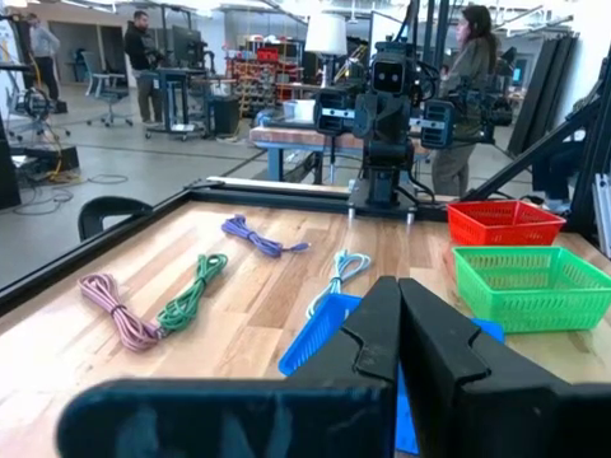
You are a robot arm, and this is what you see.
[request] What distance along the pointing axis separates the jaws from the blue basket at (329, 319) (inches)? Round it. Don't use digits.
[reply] nine inches
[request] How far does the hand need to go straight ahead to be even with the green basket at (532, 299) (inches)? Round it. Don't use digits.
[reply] eleven inches
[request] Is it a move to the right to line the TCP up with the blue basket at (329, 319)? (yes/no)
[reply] no
